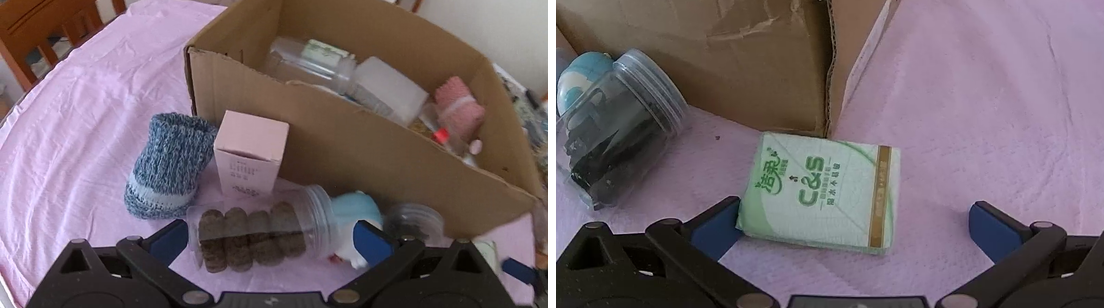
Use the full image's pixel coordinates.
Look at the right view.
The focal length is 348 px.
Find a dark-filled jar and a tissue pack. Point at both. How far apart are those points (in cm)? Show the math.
Dark-filled jar: pixel (614, 129), depth ≈ 13.3 cm
Tissue pack: pixel (824, 194), depth ≈ 13.2 cm
Difference across the image ≈ 10.4 cm
Depth difference = 13.3 - 13.2 = 0.1 cm
Total distance = √(difference across the image² + depth difference²) = √(10.4² + 0.1²) = 10.4 cm
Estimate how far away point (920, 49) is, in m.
0.216
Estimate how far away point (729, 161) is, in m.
0.165
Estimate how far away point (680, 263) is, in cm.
6.6
